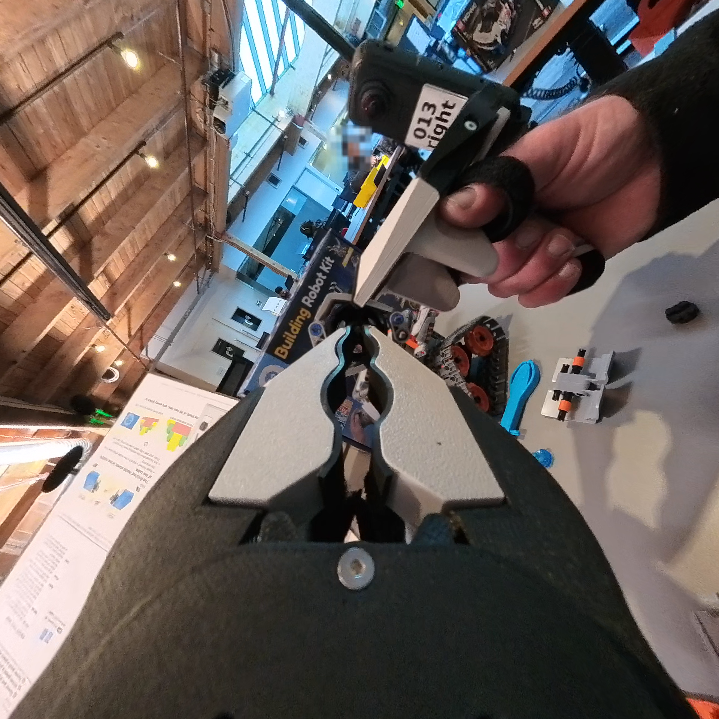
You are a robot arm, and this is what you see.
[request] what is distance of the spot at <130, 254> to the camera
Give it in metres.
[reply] 4.91 m.
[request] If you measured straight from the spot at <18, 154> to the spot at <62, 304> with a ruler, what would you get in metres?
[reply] 1.70 m.
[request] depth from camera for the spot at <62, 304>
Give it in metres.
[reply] 3.68 m.
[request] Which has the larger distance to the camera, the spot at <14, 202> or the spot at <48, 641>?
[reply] The spot at <14, 202>.
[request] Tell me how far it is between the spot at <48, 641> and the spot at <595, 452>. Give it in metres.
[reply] 0.61 m.
